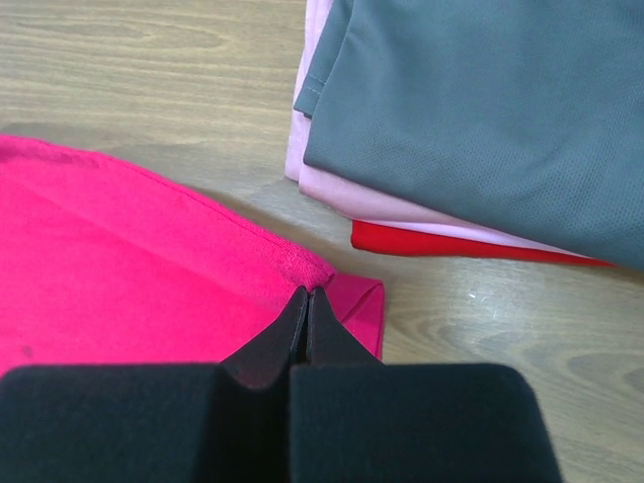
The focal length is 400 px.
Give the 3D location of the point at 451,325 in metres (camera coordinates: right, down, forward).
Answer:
(0.072, 0.047, 0.221)

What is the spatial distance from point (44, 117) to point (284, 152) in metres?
0.209

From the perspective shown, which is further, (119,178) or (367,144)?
(119,178)

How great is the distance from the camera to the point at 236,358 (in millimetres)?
83

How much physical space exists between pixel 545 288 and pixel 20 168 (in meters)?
0.372

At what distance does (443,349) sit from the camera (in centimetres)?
22.0

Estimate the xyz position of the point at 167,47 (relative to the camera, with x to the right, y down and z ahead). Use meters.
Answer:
(-0.114, -0.144, 0.293)

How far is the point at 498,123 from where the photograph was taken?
0.170 metres

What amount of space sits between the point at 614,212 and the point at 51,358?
0.348 meters

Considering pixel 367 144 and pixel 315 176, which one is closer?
pixel 367 144

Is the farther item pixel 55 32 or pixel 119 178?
pixel 55 32

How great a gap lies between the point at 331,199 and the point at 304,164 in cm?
2.5

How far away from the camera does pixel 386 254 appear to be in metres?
0.230

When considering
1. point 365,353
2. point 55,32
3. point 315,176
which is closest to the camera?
point 365,353

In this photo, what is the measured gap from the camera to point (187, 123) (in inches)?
11.05

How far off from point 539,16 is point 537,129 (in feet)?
0.165

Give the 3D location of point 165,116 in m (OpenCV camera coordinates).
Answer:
(-0.113, -0.090, 0.286)

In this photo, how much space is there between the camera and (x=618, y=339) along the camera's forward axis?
19.9cm

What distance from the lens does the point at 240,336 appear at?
9.79 inches

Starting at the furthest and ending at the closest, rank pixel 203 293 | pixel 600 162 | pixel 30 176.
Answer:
pixel 30 176 → pixel 203 293 → pixel 600 162

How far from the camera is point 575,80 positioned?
0.162 meters

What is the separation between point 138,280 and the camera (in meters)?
0.272

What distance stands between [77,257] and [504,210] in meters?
0.284
